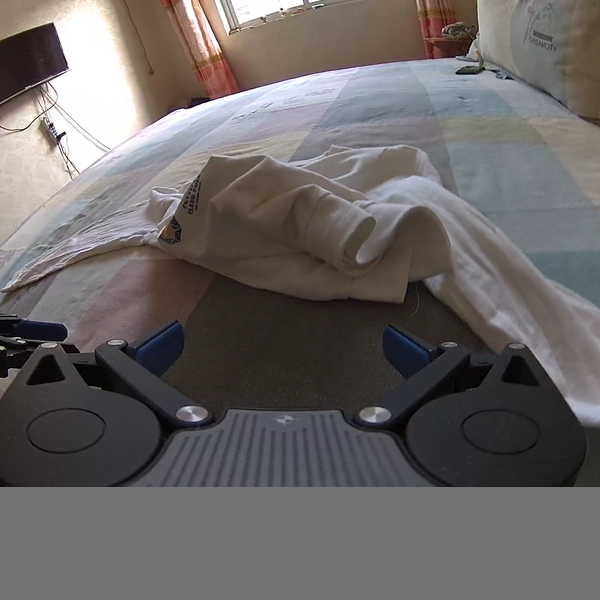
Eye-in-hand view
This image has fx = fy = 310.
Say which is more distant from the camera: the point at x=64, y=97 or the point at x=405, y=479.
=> the point at x=64, y=97
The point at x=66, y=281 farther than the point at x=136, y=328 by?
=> 121 mm
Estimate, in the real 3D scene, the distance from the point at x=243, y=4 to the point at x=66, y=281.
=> 2752 mm
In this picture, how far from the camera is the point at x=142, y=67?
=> 2127 mm
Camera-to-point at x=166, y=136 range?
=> 1038 mm
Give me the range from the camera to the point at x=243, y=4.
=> 2091 mm
